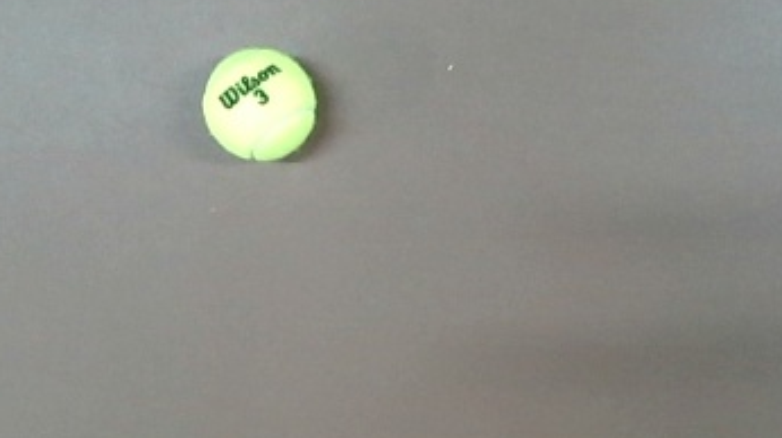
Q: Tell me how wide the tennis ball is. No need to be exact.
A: I'd put it at 7 centimeters.
